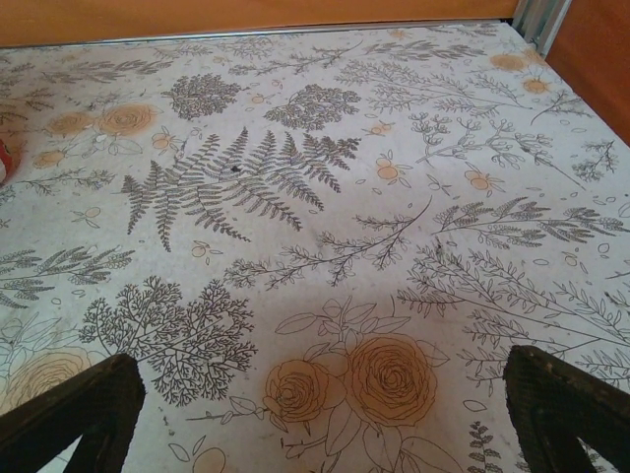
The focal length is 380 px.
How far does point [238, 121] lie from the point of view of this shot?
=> 277 millimeters
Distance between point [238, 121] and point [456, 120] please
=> 159 millimeters
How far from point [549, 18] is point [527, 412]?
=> 439 millimeters
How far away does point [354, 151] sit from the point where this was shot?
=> 258 millimeters
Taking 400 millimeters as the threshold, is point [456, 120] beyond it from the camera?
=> nope
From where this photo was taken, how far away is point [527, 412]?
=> 86 millimeters
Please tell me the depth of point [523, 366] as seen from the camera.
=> 87 millimeters
